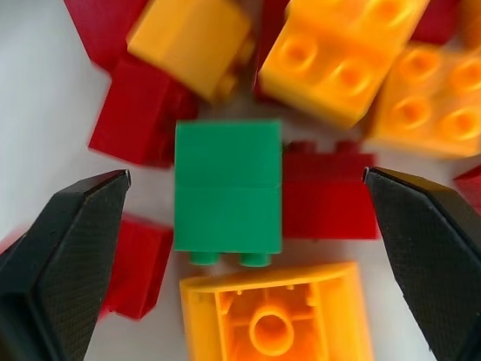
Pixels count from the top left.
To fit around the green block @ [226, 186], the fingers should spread 0.031 metres.
